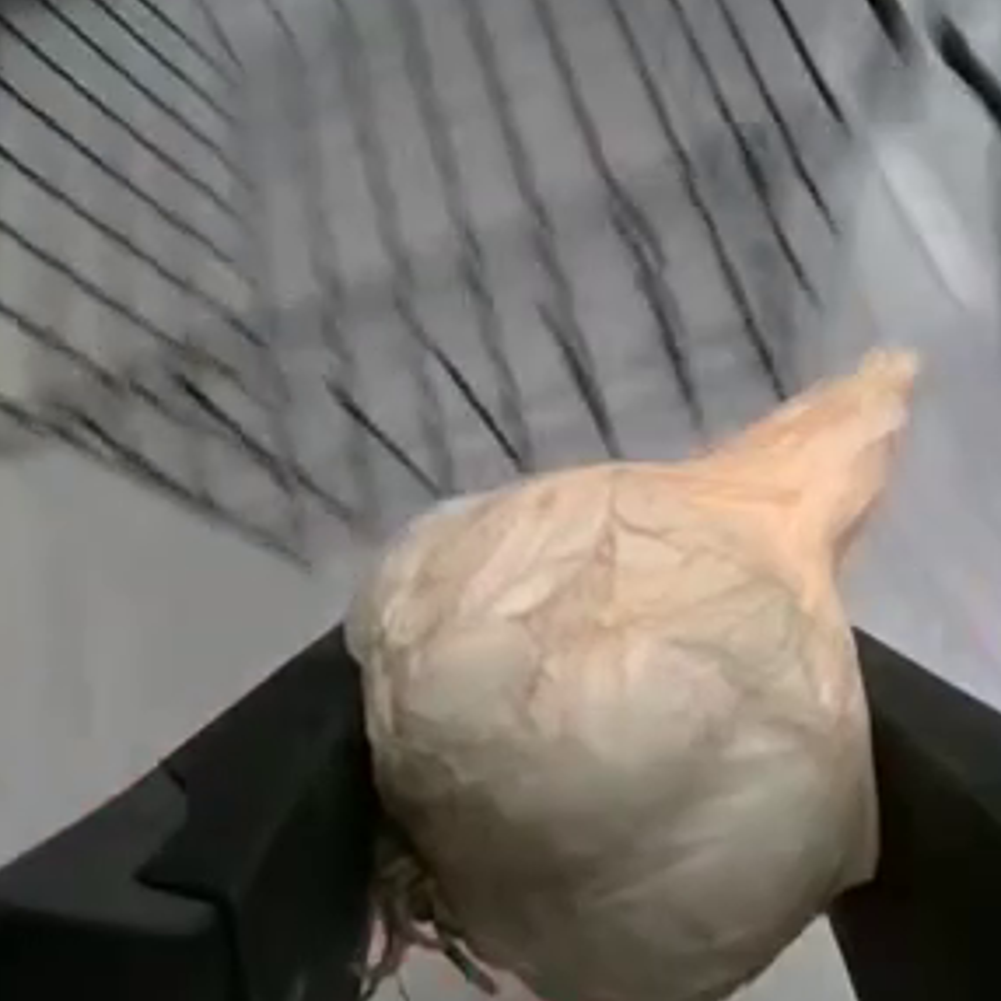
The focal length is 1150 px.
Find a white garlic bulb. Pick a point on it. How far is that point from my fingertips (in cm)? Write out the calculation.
Where the fingertips would meet: at (585, 673), depth ≈ 10.9 cm
White garlic bulb: at (624, 761), depth ≈ 7.8 cm
Ahead = object depth − fingertip depth = 7.8 − 10.9 = -3.1 cm
Right of the fingertips ≈ 0.0 cm
Down from the fingertips ≈ 0.1 cm
Total distance = √(ahead² + right² + down²) = √((-3.1)² + 0.0² + 0.1²) = 3.1 cm
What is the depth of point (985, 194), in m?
0.350
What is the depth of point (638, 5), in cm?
43.9
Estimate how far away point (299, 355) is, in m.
0.408
